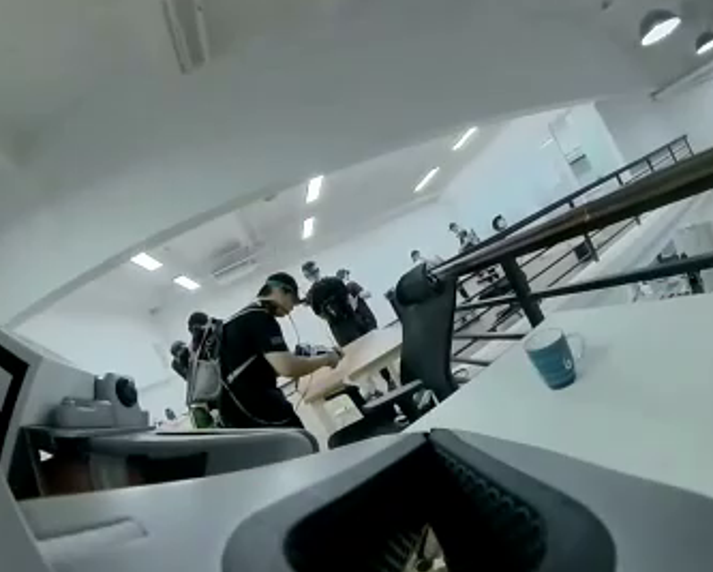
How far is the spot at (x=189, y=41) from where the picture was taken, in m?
2.106 metres.

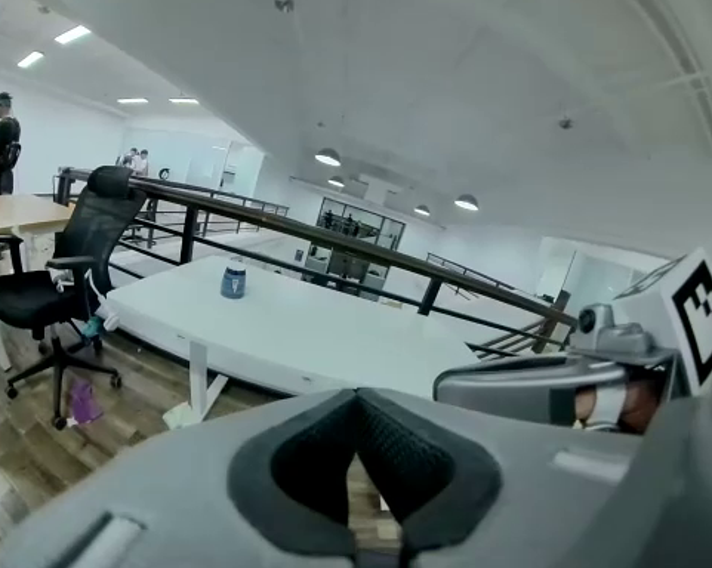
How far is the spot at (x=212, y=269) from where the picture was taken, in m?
0.793 metres.

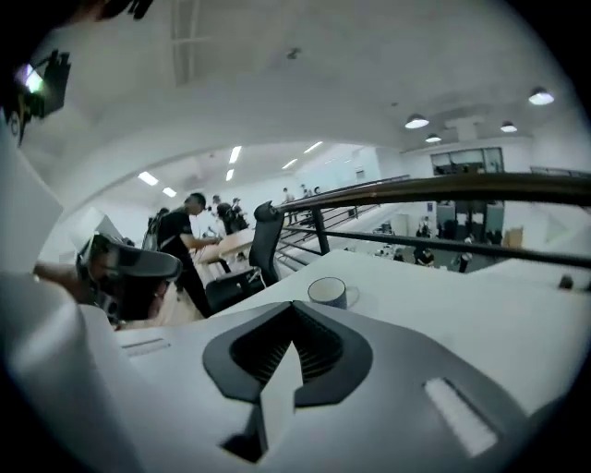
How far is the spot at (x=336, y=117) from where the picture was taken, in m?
2.555 metres.

